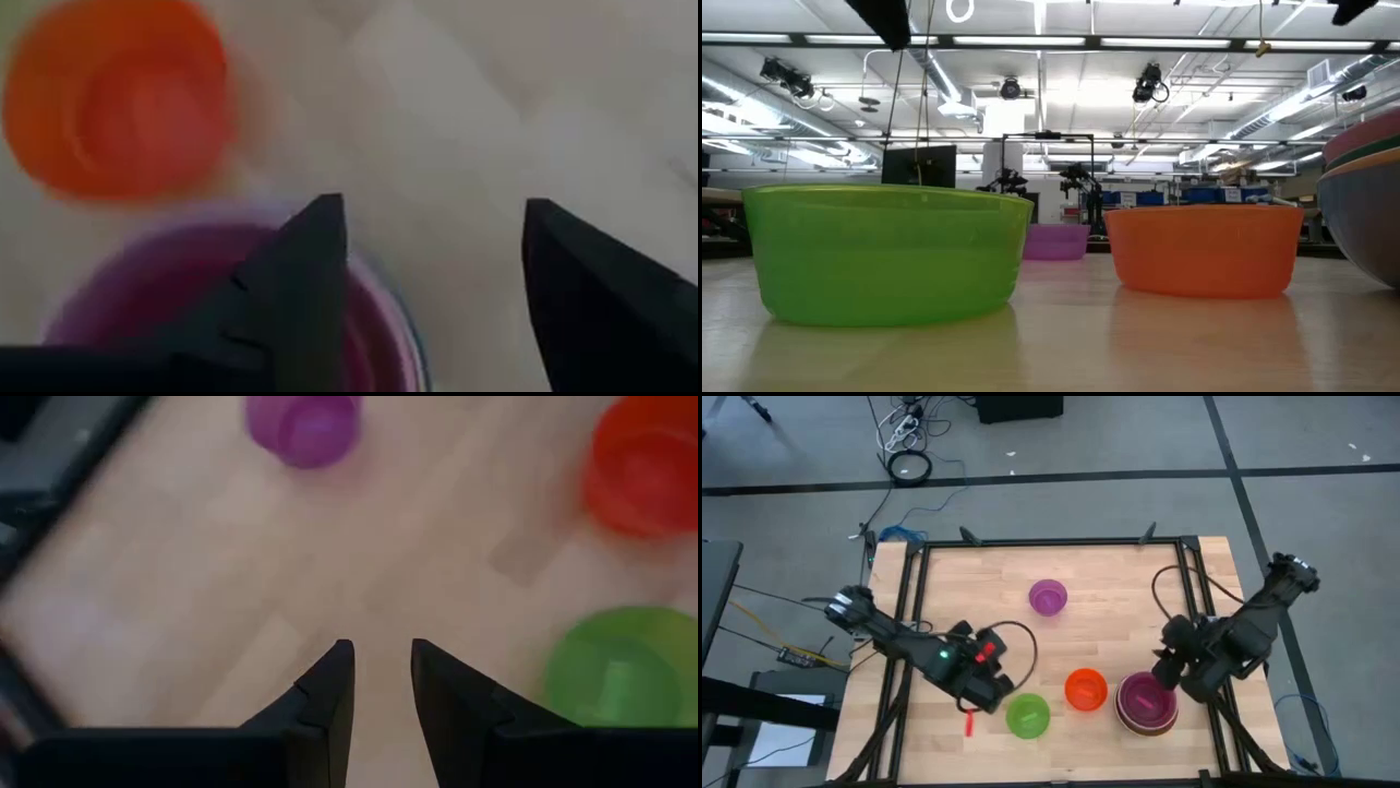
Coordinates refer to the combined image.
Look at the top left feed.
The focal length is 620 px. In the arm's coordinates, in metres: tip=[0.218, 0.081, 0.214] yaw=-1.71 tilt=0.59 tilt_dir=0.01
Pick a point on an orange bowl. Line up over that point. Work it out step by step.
Orange bowl: at (121, 92)
Going straight down, the gripper lands at: (434, 246)
Error right in the image ≈ -0.176 m
Error up in the image ≈ 0.086 m
Image right, in the arm's axes = (cos(yaw), sin(yaw)) = (cos(-1.71), sin(-1.71)) = (-0.139, -0.990)
Image up, in the arm's axes = (-sin(yaw), cos(yaw)) = (0.990, -0.139)
Move = error right × image right + error up × image up = -0.176 × (-0.139, -0.990) + 0.086 × (0.990, -0.139) = (0.110, 0.162) m
New position = tip + move = (0.218, 0.081) + (0.110, 0.162) = (0.328, 0.243) m
Distance to move = √(0.110² + 0.162²) = 0.196 m
Lined up before the move (within 0.02 m)? 0.196 ≥ 0.02, so no
